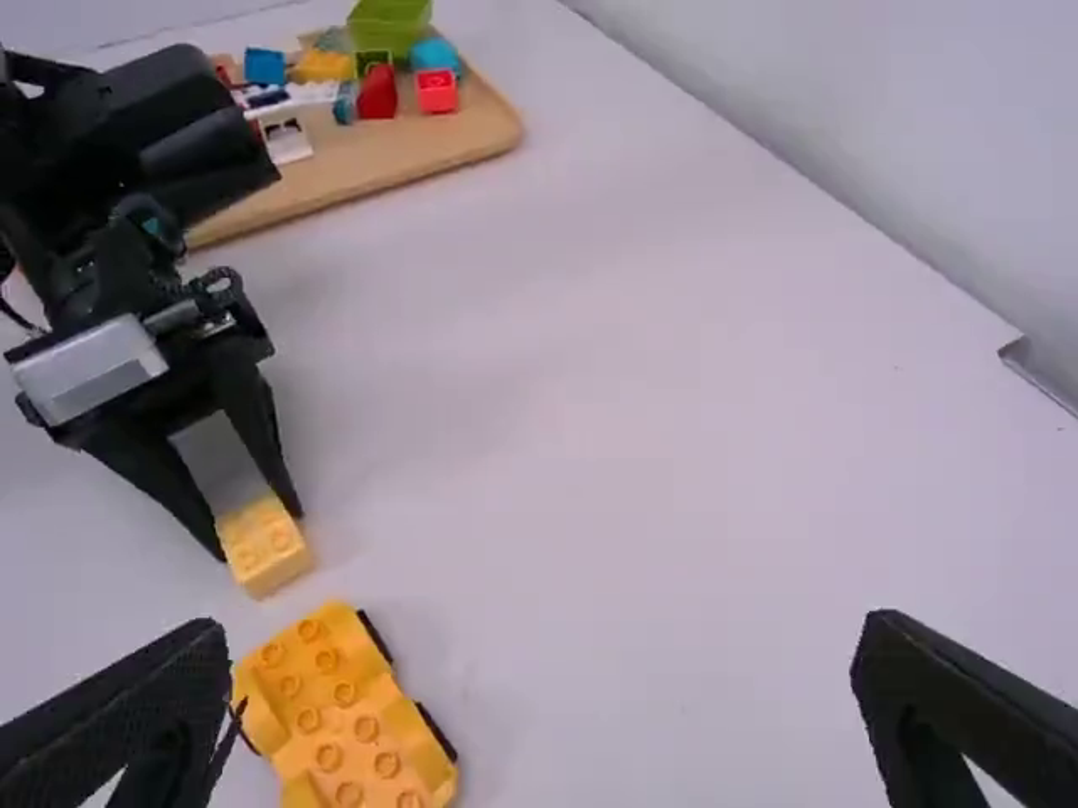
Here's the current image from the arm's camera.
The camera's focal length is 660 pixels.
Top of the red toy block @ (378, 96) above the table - 0.034 m
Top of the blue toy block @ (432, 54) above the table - 0.035 m
